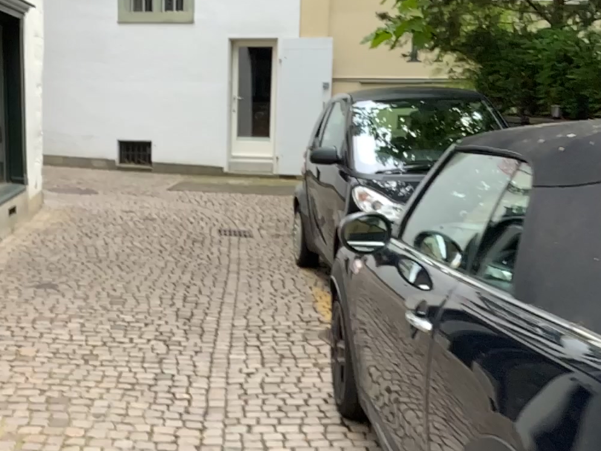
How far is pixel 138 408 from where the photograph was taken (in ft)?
15.2

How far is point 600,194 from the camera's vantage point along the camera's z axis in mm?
2375

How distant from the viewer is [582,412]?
196 cm

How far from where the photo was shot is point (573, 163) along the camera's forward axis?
8.33ft

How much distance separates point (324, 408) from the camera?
4.83 m

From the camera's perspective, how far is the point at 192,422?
4.50m

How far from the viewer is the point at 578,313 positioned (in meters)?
2.23
